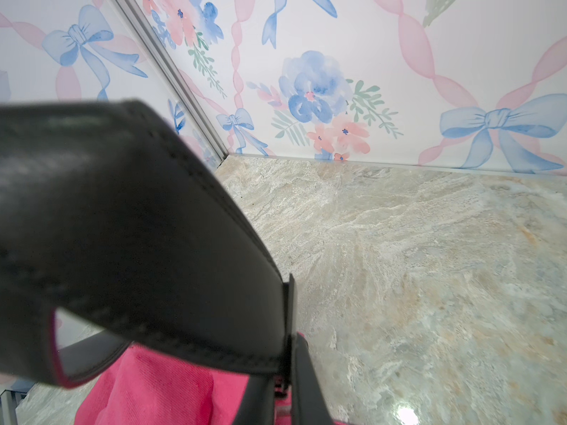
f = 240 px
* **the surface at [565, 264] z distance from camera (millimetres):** 274
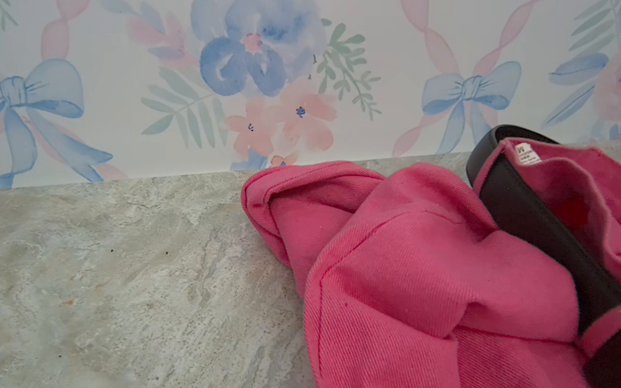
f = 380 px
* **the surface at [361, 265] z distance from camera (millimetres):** 215
